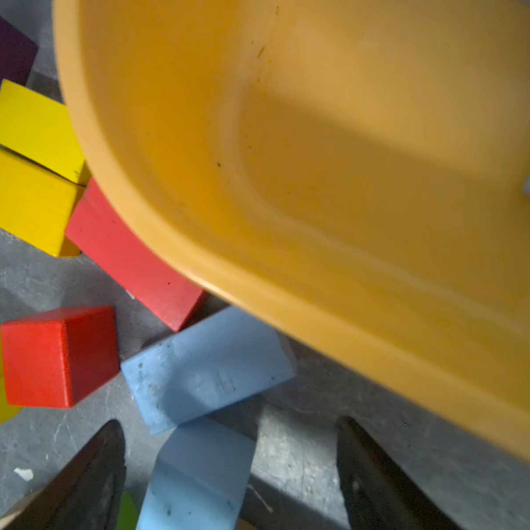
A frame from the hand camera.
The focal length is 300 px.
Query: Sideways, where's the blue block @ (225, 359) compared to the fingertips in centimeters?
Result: 0.2 cm to the left
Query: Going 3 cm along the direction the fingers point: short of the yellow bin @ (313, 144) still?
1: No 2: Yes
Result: 2
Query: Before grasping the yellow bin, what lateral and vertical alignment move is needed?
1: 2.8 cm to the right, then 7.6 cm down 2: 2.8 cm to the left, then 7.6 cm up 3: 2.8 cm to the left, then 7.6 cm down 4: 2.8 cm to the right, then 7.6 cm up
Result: 4
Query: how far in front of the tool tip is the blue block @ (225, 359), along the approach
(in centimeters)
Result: 1.5 cm
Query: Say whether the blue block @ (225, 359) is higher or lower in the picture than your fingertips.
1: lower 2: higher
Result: 2
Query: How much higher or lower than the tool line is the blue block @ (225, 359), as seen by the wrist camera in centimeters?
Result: 1.4 cm up
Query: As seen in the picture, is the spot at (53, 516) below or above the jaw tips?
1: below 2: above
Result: 1
